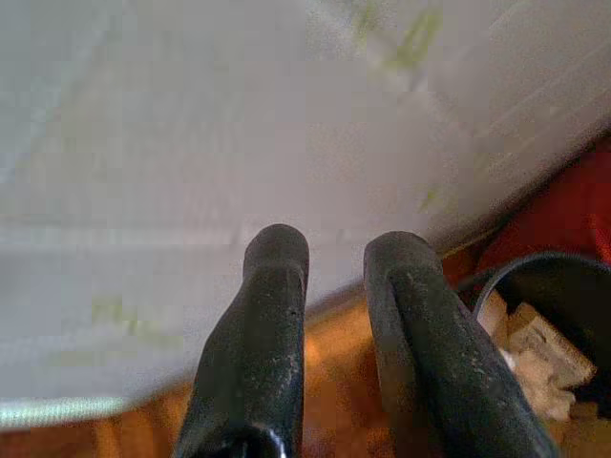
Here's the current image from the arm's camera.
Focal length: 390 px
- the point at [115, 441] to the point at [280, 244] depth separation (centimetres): 48.3
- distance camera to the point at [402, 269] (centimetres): 7.6
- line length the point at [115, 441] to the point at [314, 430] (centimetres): 30.1
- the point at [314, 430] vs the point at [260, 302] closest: point at [260, 302]
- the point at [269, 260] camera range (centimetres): 8.2
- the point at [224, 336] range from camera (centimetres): 6.2
